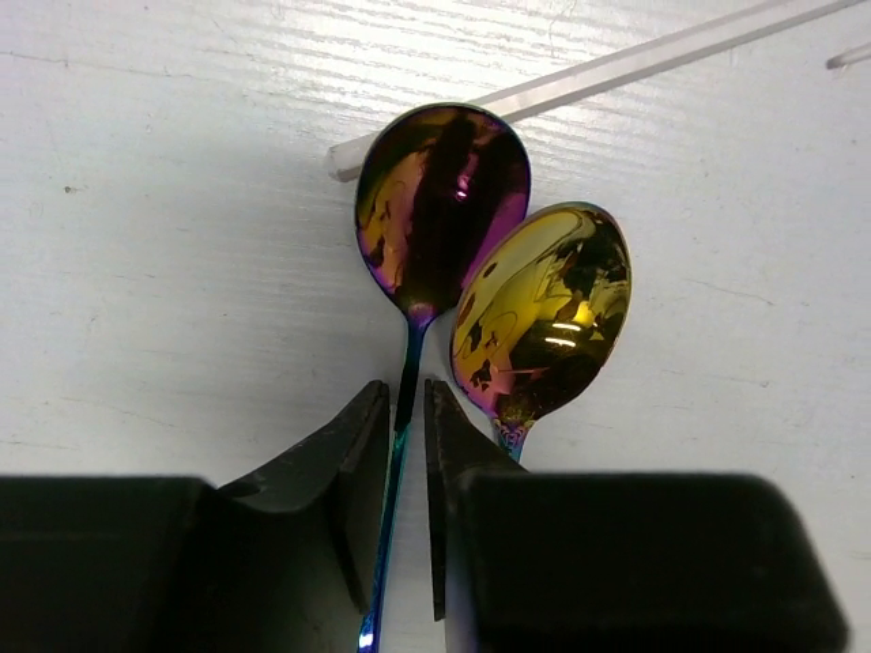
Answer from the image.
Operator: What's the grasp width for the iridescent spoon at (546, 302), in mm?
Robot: 37
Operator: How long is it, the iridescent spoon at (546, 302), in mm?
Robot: 53
